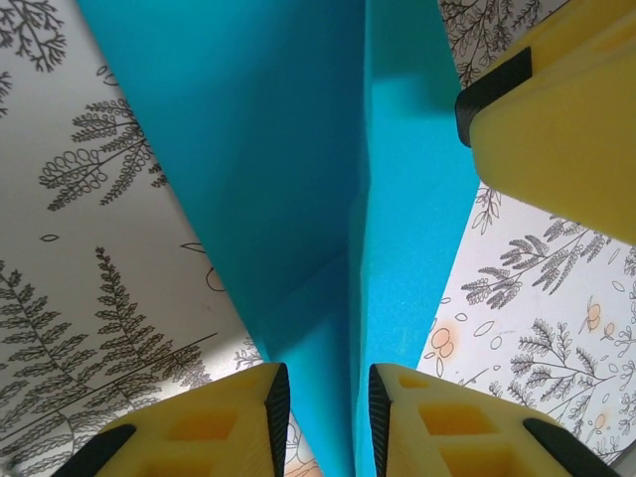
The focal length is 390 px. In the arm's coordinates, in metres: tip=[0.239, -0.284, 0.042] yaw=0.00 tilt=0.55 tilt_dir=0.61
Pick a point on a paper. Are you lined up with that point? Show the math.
Paper: at (287, 150)
Spot straight below the gripper: (288, 342)
Error right in the image ~ 0.000 m
Error up in the image ~ 0.056 m
Image right, in the arm's axes = (cos(yaw), sin(yaw)) = (cos(0.00), sin(0.00)) = (1.000, 0.000)
Image up, in the arm's axes = (-sin(yaw), cos(yaw)) = (0.000, 1.000)
Move = error right * image right + error up * image up = 0.000 * (1.000, 0.000) + 0.056 * (0.000, 1.000) = (0.000, 0.056) m
Goal = tip + move = (0.239, -0.284) + (0.000, 0.056) = (0.239, -0.228) m
Length of the move = sqrt(0.000**2 + 0.056**2) = 0.056 m
Lined up (within 0.02 m)? 0.056 >= 0.02, so no
